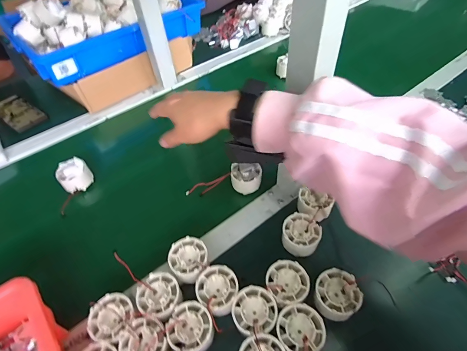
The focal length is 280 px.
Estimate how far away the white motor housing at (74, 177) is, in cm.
51.5
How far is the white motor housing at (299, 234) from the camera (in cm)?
40.1
